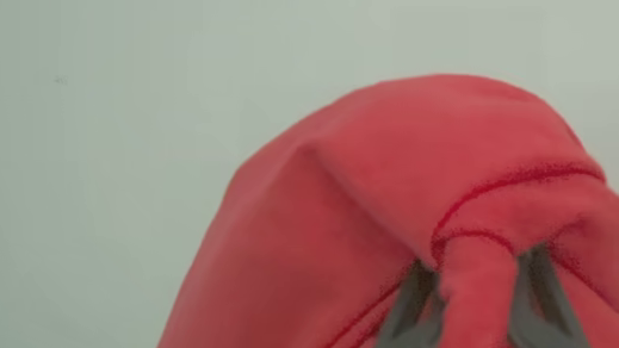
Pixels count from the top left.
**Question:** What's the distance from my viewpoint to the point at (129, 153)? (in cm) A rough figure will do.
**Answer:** 49 cm.

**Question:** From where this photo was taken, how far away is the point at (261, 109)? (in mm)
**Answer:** 473 mm.

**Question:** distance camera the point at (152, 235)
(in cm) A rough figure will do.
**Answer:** 52 cm.

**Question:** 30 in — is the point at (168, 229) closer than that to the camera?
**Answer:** Yes.

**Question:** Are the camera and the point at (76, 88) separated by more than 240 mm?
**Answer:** Yes.

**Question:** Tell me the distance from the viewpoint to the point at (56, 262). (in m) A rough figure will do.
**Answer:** 0.53 m.

